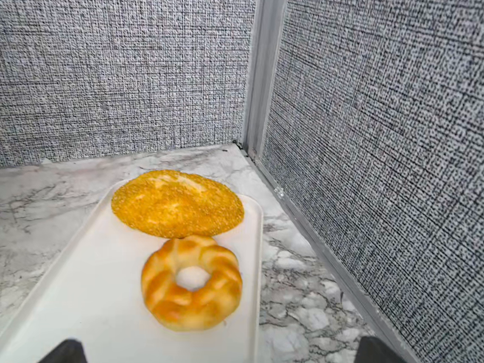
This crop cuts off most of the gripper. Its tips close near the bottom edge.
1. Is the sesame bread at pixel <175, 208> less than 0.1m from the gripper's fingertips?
No.
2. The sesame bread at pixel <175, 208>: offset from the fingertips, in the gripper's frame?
Left by 0.055m / down by 0.075m / forward by 0.230m.
